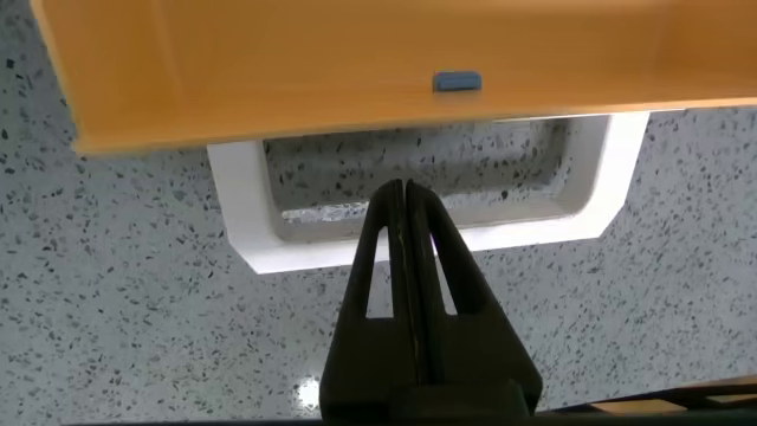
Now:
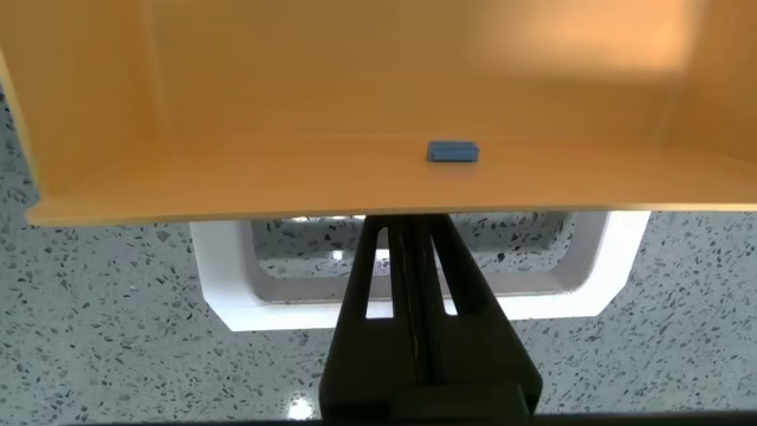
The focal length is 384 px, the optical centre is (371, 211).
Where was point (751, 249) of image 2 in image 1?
[739, 172]
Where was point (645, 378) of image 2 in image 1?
[644, 305]
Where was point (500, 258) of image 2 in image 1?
[504, 196]
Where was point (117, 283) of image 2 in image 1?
[139, 245]
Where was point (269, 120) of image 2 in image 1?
[275, 70]
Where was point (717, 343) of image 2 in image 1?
[710, 267]
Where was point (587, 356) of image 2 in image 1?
[590, 288]
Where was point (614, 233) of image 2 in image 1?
[611, 154]
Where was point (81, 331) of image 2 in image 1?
[107, 296]
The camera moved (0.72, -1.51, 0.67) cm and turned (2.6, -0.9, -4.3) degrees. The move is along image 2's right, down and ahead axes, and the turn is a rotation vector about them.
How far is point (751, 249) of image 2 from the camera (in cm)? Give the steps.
Same point in image 1: (739, 172)
Lens distortion: small
Without the rotation = (739, 172) rotated by (-2.6, 0.9, 4.3) degrees = (751, 217)
Disparity in y = 217 - 249 = -32 px
Pixels from centre = 217 - 211 = 6 px
Depth = (focal length * move down - pixels from centre * move ahead) / disparity = (384 * (-1.51) - 6 * 0.67) / (-32) = (-579.84 - 4.02) / (-32) = -583.86 / (-32) = 18.2 cm
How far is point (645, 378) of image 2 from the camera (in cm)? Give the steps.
Same point in image 1: (644, 305)
Lens distortion: small
Without the rotation = (644, 305) rotated by (-2.6, 0.9, 4.3) degrees = (648, 346)
Disparity in y = 346 - 378 = -32 px
Pixels from centre = 346 - 211 = 135 px
Depth = (focal length * move down - pixels from centre * move ahead) / disparity = (384 * (-1.51) - 135 * 0.67) / (-32) = (-579.84 - 90.45) / (-32) = -670.29 / (-32) = 20.9 cm
